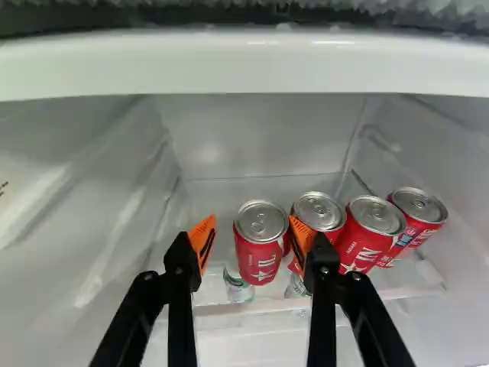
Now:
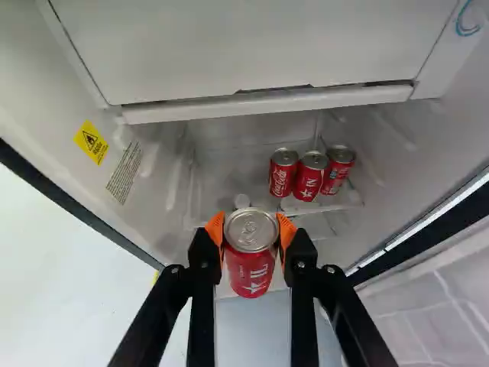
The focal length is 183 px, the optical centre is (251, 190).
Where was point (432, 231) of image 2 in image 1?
out of view
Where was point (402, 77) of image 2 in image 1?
out of view
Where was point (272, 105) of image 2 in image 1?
[355, 59]
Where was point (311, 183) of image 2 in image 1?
[367, 255]
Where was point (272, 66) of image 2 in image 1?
out of view
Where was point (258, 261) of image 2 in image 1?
moved
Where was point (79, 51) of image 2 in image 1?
out of view
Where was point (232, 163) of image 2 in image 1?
[229, 198]
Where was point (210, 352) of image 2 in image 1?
on the gripper
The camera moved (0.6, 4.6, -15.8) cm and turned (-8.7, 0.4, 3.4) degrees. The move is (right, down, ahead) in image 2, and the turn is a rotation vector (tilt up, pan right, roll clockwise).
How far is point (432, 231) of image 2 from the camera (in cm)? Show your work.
In image 1: out of view, so can't triangulate
Estimated depth ≈ 26.7 cm
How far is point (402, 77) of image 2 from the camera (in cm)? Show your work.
In image 1: out of view, so can't triangulate
Estimated depth ≈ 19.8 cm
